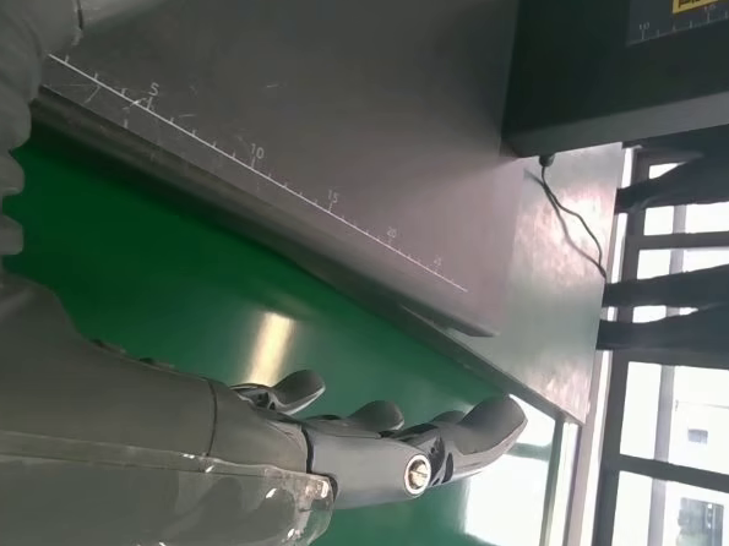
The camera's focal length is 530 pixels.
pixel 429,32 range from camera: 34 cm
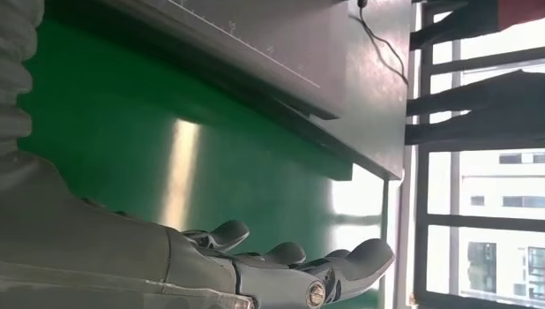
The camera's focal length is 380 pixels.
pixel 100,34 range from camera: 33 cm
